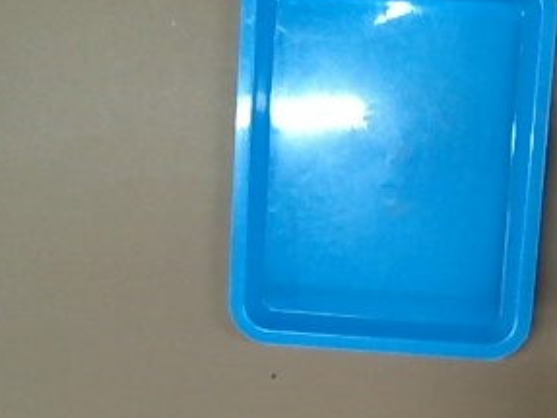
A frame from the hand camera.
If I'm looking through this camera, how far away is the spot at (x=247, y=370), in mm? Leave out the unit.
Answer:
700
Can you estimate how far the spot at (x=154, y=245) is from the spot at (x=229, y=12), in mm? Leave out the unit.
Answer:
217
Quick check: how far is the spot at (x=16, y=125) from the spot at (x=247, y=370), in mm? Leave out the unit.
Answer:
300
